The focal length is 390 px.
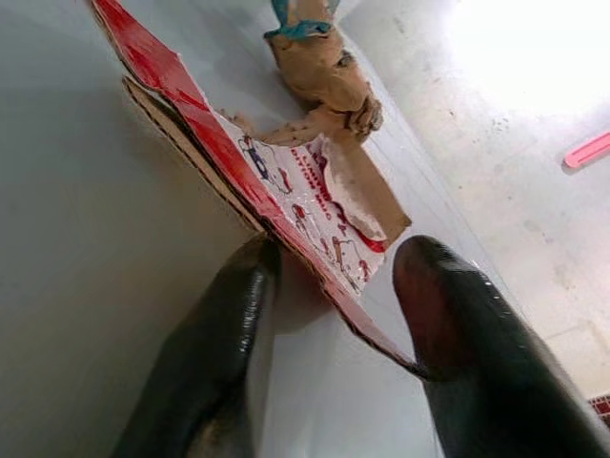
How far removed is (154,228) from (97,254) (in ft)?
0.046

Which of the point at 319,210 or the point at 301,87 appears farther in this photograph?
the point at 301,87

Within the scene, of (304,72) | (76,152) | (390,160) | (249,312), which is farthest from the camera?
(390,160)

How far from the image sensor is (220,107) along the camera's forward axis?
0.165m

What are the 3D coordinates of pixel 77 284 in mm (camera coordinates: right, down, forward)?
(-42, 11, 73)

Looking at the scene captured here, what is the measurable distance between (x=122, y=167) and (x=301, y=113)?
0.162 m

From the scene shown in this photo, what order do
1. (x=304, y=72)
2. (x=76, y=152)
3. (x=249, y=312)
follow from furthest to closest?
1. (x=304, y=72)
2. (x=76, y=152)
3. (x=249, y=312)

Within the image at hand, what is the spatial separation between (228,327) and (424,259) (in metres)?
0.047

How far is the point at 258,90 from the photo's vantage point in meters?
0.204

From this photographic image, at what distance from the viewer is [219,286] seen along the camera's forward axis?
0.075 meters

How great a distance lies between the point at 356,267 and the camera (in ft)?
0.612

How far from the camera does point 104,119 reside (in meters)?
0.096

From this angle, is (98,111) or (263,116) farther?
(263,116)

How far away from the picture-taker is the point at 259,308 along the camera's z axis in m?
0.070

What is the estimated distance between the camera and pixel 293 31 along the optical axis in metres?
0.229

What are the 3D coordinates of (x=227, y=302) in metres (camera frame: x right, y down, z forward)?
(-0.013, 0.014, 0.070)

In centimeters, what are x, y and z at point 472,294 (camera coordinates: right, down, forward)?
(3.1, 1.3, 6.9)

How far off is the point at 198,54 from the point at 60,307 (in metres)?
0.125

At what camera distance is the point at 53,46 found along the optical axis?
0.316 feet

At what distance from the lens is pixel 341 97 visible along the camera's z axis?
0.221 meters

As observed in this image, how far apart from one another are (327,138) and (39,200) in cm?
17.3

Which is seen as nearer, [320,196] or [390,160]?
[320,196]
